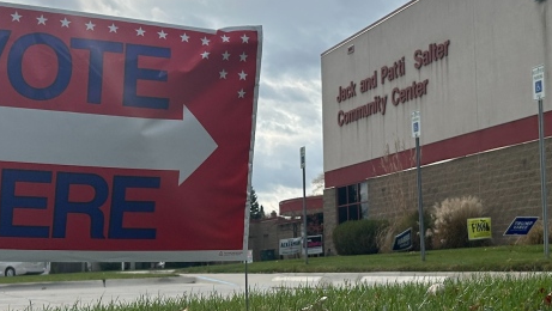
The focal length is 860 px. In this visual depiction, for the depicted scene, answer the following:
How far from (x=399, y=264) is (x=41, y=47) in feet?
40.2

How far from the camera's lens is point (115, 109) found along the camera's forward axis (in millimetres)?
5620

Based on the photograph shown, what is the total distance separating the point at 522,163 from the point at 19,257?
69.5ft

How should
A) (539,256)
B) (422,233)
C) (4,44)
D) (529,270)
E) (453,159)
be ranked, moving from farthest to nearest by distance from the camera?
(453,159) > (422,233) > (539,256) > (529,270) > (4,44)

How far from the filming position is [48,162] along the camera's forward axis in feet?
17.9

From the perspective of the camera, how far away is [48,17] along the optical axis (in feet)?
18.1

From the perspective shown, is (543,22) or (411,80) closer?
(543,22)

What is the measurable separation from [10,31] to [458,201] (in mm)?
22149

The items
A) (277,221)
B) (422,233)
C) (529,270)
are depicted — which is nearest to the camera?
(529,270)

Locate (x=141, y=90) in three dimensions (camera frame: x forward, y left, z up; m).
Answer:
(5.69, 0.88, 0.43)

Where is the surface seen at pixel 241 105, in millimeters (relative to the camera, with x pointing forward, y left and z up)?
(5869, 235, 339)

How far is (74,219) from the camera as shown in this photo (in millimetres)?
5525

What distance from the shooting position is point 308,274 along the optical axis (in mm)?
18483

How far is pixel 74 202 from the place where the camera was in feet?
18.1

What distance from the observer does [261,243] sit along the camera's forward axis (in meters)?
67.1

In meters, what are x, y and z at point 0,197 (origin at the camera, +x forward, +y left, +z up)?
(5.40, 1.71, -0.27)

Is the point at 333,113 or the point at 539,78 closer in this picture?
the point at 539,78

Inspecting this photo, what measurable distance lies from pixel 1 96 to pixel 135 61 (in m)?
0.87

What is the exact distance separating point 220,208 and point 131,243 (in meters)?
0.64

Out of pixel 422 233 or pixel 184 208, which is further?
pixel 422 233

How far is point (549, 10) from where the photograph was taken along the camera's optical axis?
79.7 ft

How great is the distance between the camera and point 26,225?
5445mm

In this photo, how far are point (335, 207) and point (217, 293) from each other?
90.6ft
